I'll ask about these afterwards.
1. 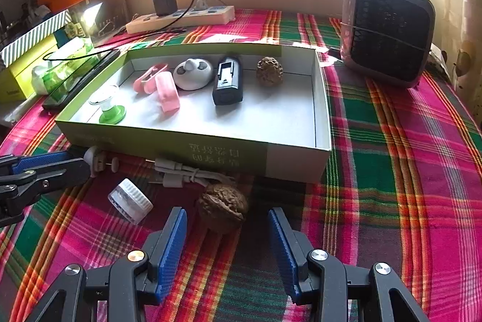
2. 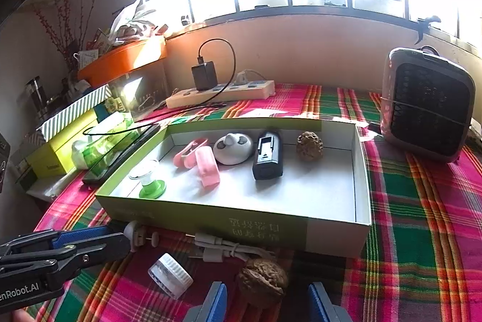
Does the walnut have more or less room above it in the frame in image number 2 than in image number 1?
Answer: more
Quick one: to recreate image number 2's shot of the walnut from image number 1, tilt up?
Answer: yes
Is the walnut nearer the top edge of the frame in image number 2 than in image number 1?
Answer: no
